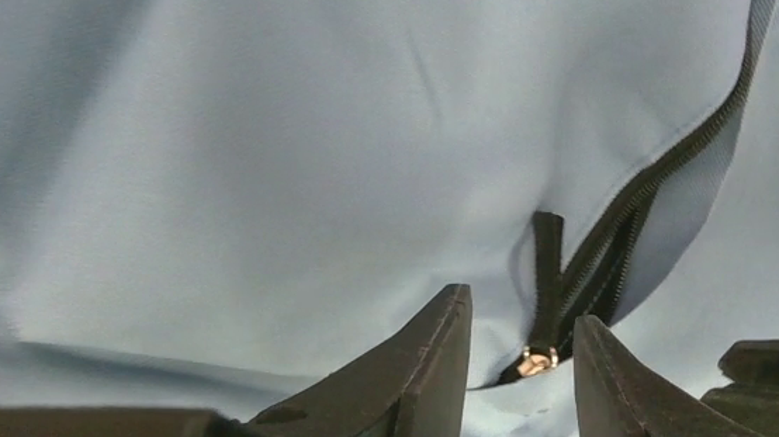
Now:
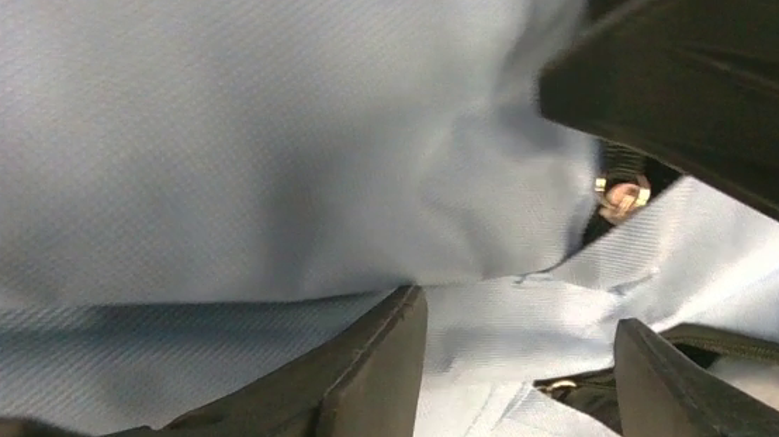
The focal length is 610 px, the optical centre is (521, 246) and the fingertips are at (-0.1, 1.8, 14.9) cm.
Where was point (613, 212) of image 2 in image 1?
[527, 370]
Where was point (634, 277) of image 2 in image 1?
[536, 409]
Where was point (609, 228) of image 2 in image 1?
[519, 378]
